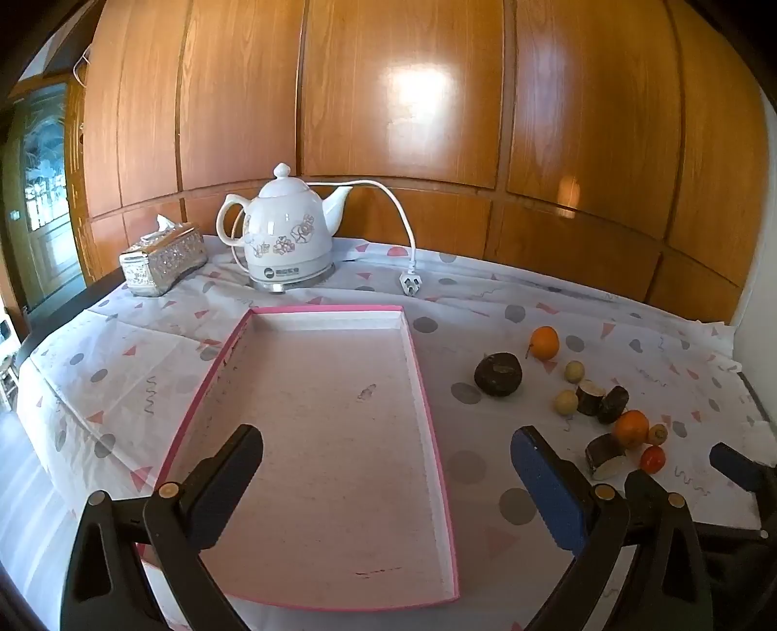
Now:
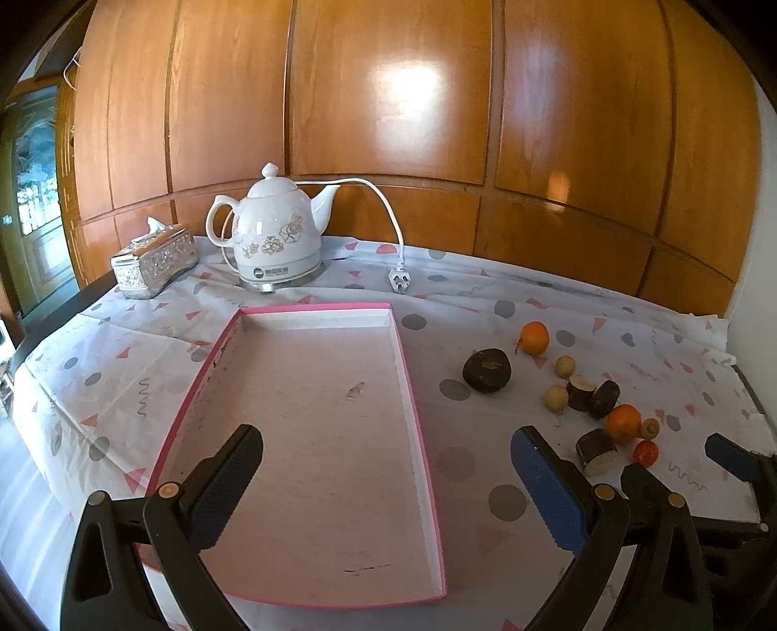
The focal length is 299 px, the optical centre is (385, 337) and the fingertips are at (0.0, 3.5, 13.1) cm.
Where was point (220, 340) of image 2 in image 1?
[231, 340]
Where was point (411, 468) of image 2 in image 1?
[423, 471]
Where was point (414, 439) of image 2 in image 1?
[427, 442]
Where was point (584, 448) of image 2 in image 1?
[593, 453]
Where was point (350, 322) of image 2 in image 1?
[361, 323]
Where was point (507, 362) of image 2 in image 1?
[518, 366]
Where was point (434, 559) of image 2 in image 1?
[447, 563]
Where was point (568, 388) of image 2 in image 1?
[578, 393]
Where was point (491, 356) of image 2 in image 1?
[502, 359]
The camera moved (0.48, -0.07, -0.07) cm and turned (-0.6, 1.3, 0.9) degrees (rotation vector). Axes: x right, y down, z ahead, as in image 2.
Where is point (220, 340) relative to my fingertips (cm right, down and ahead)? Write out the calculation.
Same point in image 1: (231, 340)
Lens distortion: too large to triangulate
Depth: about 28.1 cm
Right of the camera: about -17.4 cm
Down from the camera: about 0.3 cm
From the fingertips = (right, down, depth) - fingertips = (-17.4, 0.3, 28.1) - (0.0, 3.5, 13.1) = (-17.4, -3.2, 15.0) cm
Between the fingers? no
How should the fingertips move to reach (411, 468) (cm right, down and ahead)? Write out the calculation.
Same point in image 1: (423, 471)
Lens distortion: small
With the camera's turn undone = (423, 471) rotated by (0.6, -1.3, -0.9) degrees = (418, 466)
Parallax in x = 418 - 411 = 7 px, too small to triangulate
Depth: about 20.2 cm
Right of the camera: about 1.9 cm
Down from the camera: about 9.5 cm
From the fingertips = (right, down, depth) - fingertips = (1.9, 9.5, 20.2) - (0.0, 3.5, 13.1) = (1.9, 6.0, 7.1) cm
Between the fingers? no
